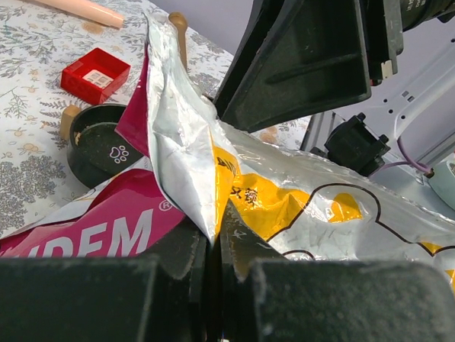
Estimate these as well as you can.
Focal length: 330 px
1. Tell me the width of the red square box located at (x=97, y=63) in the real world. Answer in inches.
3.0 in.
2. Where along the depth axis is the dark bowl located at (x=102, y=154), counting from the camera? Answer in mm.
414 mm.
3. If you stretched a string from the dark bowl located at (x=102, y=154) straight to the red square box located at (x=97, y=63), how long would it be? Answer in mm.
217 mm.
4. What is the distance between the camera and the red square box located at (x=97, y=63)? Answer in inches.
21.7 in.
